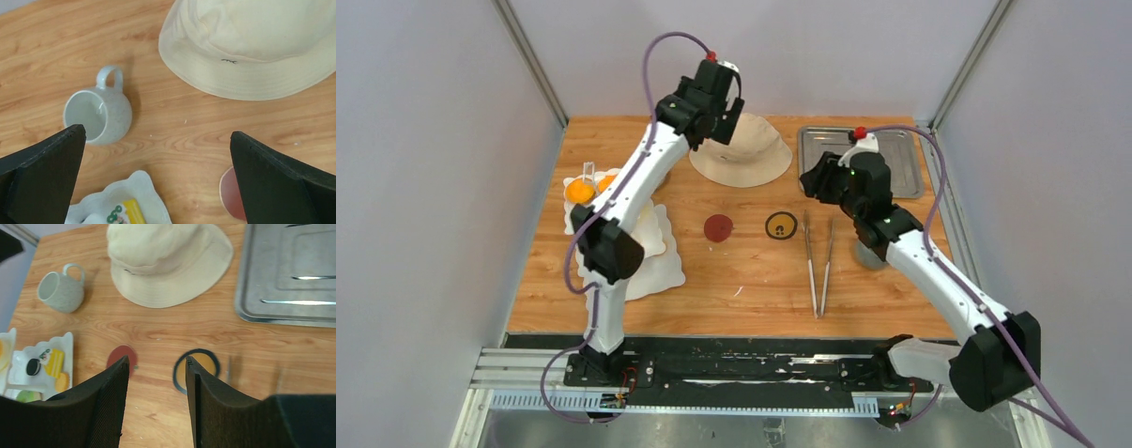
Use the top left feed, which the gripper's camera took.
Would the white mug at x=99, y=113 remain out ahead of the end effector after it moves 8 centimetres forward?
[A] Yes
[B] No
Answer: [A]
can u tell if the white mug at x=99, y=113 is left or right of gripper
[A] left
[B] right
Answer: [A]
